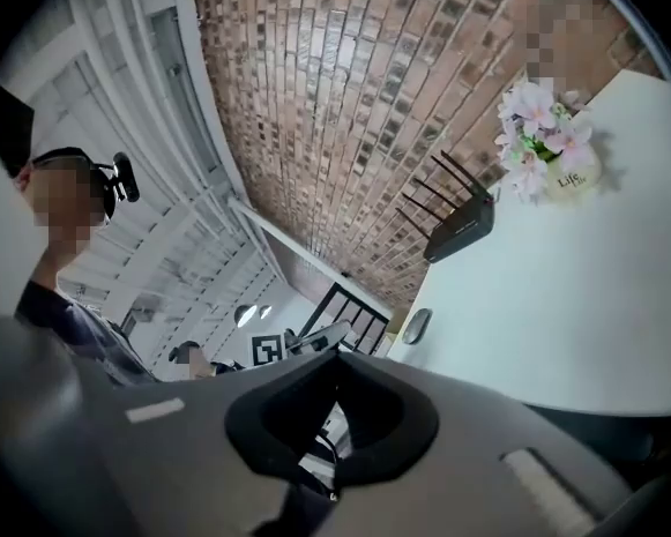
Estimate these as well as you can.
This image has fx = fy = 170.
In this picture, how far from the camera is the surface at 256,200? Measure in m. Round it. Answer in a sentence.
The depth at the surface at 256,200 is 1.8 m.
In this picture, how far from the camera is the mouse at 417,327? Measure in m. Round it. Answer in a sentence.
The depth at the mouse at 417,327 is 0.4 m.
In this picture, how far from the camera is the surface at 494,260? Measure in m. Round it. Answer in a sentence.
The depth at the surface at 494,260 is 0.3 m.
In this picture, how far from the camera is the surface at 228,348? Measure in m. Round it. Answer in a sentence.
The depth at the surface at 228,348 is 4.0 m.
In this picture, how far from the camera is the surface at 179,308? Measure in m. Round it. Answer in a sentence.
The depth at the surface at 179,308 is 2.7 m.
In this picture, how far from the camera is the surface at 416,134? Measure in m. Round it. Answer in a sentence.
The depth at the surface at 416,134 is 0.5 m.
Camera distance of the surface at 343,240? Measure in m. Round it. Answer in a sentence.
The z-distance from the camera to the surface at 343,240 is 1.4 m.
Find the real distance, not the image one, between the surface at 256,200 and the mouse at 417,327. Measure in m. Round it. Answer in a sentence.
The straight-line distance between the surface at 256,200 and the mouse at 417,327 is 2.0 m.
